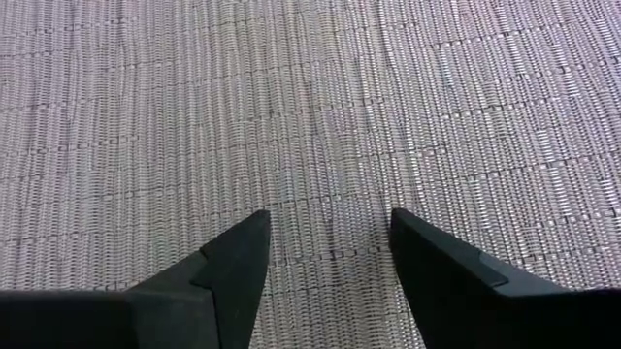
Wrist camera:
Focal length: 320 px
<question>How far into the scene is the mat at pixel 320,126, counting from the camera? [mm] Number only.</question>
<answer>129</answer>
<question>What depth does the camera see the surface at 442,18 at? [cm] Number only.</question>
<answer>13.8</answer>
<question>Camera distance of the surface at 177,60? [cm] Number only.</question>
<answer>14.1</answer>
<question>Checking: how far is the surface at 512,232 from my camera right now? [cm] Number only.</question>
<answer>11.4</answer>
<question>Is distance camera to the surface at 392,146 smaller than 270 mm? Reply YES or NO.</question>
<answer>YES</answer>
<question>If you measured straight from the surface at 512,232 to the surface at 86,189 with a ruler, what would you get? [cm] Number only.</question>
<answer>16.8</answer>
